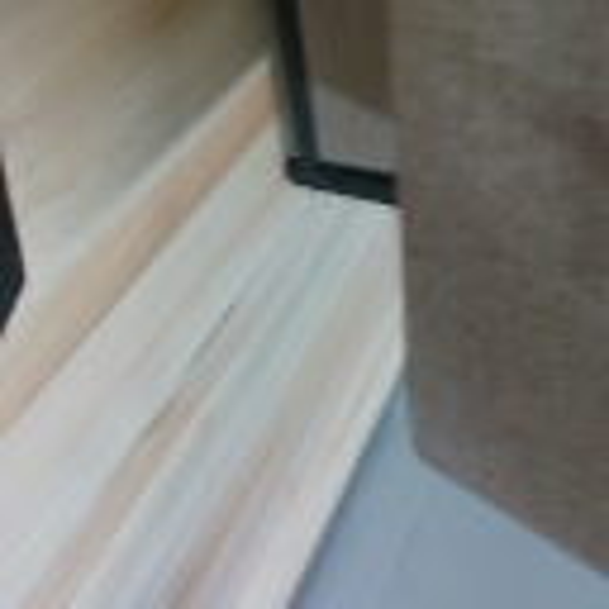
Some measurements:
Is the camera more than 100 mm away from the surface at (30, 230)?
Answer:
Yes
